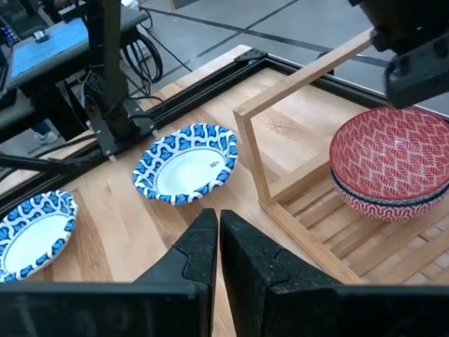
The lateral correction needed for the red bowl at (395,146) is to the right.
Along the tool axis, the red bowl at (395,146) sits beyond the tool tip by 0.22m.
